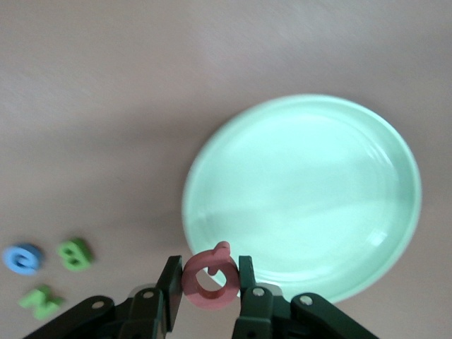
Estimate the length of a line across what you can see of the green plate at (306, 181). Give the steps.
Actual size: about 19.6 cm
Opposite edges: (206, 144), (408, 244)
Size in pixels = sqrt((408 - 206)^2 + (244 - 144)^2) = 225 px
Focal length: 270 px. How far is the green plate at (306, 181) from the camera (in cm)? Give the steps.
Depth = focal length * actual size / size in pixels = 270 * 19.6 / 225 = 23.5 cm
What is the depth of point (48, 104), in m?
0.23
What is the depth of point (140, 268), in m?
0.28
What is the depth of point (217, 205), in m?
0.25
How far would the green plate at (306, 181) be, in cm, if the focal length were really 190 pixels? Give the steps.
Depth = focal length * actual size / size in pixels = 190 * 19.6 / 225 = 16.6 cm
